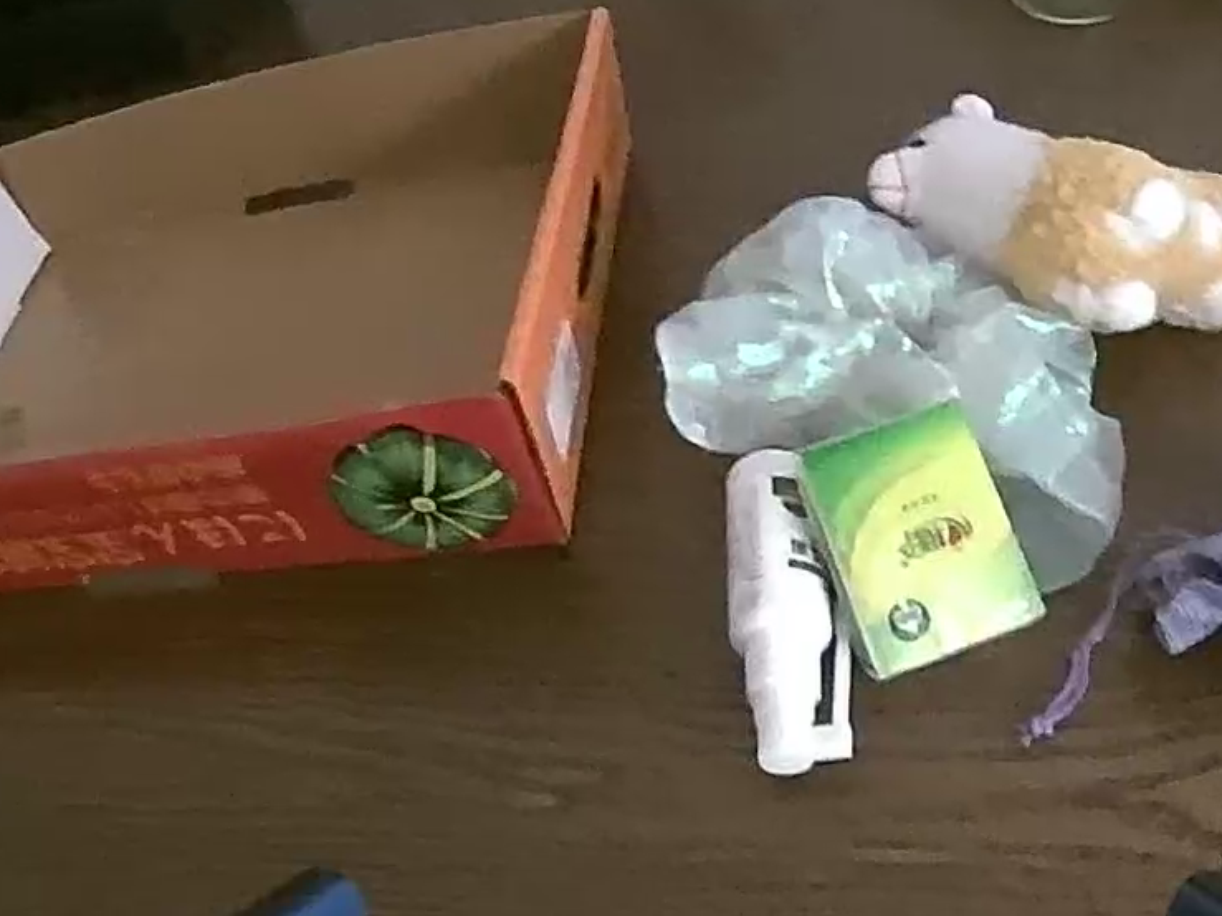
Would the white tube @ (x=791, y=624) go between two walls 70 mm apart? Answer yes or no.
Yes.

